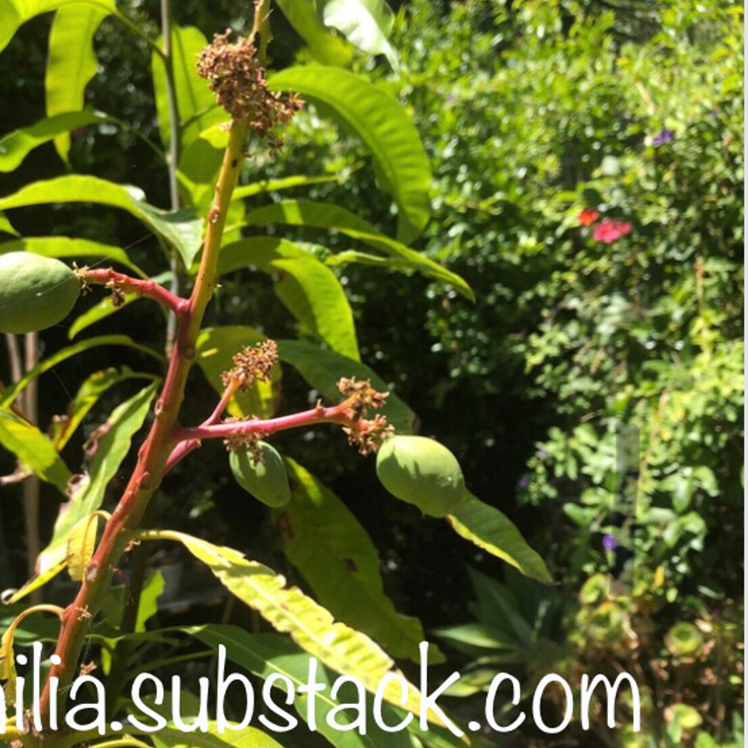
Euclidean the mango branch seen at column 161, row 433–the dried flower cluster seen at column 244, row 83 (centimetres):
14.4
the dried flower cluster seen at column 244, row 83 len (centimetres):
4.3
